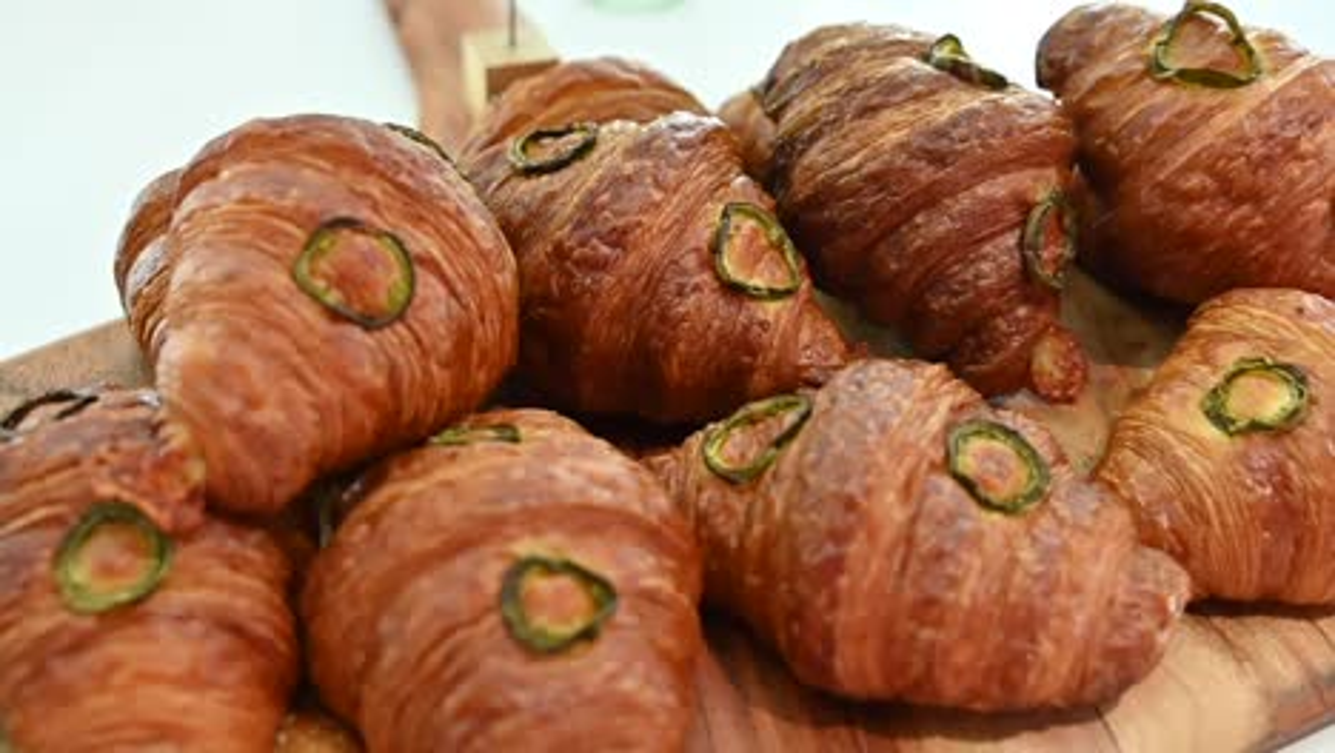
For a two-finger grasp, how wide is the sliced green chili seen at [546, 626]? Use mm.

Probably around 26 mm.

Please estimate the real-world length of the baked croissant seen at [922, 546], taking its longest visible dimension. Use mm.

Around 132 mm, longest side.

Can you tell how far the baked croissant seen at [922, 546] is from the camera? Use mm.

It's 533 mm away.

